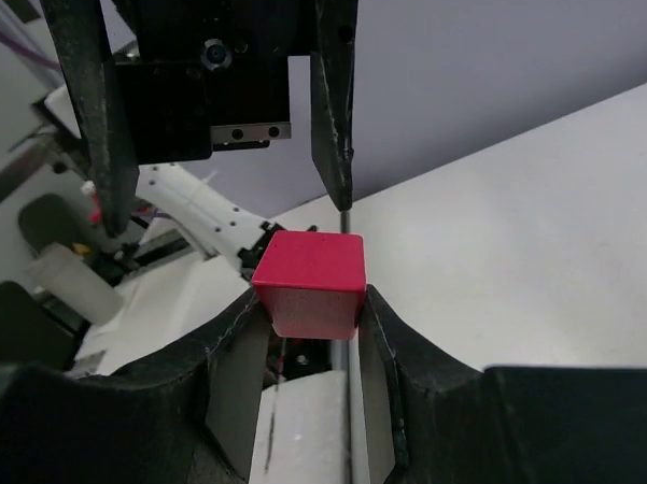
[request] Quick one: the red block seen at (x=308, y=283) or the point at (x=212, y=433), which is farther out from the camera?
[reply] The red block seen at (x=308, y=283)
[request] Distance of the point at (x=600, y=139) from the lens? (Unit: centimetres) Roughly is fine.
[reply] 59 cm
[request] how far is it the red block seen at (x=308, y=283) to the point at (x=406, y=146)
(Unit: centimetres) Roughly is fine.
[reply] 68 cm
